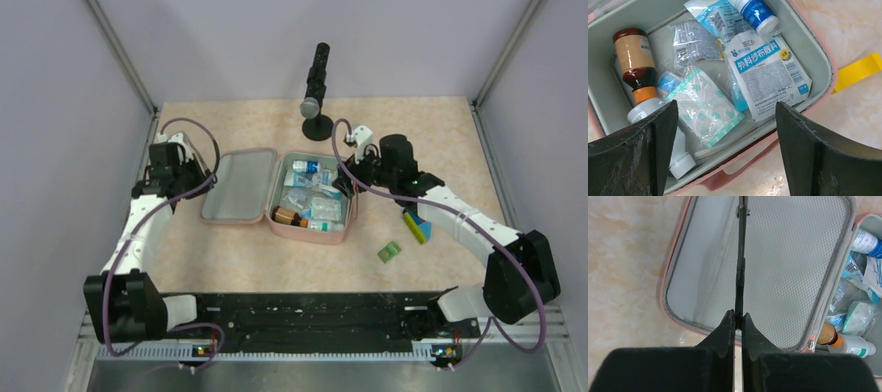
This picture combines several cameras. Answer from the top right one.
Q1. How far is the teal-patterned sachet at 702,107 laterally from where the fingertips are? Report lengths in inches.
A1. 1.3 inches to the left.

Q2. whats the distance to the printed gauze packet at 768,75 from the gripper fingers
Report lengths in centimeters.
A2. Approximately 13.0 centimeters.

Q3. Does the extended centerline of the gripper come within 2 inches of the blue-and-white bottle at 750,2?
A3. Yes.

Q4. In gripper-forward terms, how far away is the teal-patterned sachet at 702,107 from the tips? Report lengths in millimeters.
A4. Approximately 68 millimeters.

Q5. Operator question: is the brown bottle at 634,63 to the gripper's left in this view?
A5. Yes.

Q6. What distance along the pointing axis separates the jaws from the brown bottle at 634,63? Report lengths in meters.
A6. Approximately 0.111 meters.

